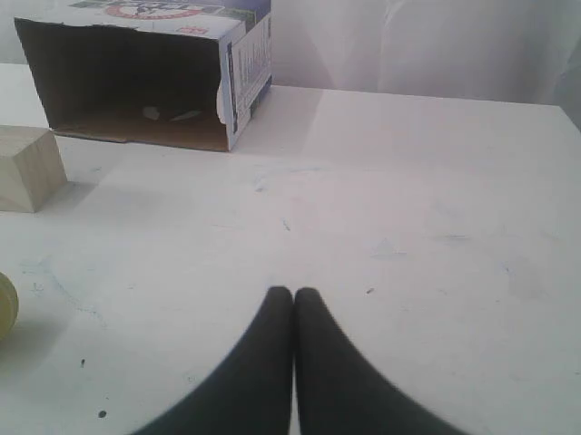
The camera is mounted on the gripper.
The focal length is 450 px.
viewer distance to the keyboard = not in frame
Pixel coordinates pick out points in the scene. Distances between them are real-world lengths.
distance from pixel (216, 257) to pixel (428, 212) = 21.7 cm
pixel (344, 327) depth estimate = 33.0 cm
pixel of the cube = (28, 166)
